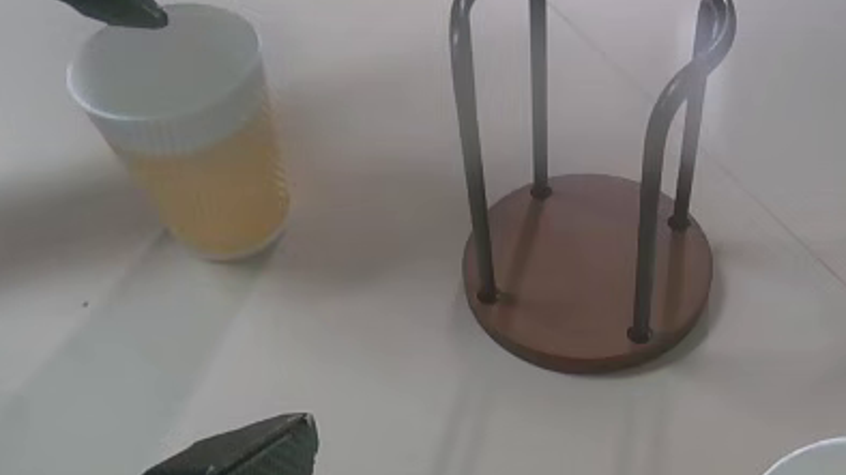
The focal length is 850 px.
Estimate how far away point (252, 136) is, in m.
0.328
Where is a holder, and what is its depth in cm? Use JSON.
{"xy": [606, 258], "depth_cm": 35.7}
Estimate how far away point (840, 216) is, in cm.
37.8
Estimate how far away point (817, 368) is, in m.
0.331
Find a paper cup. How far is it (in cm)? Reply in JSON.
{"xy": [177, 97], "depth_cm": 30.7}
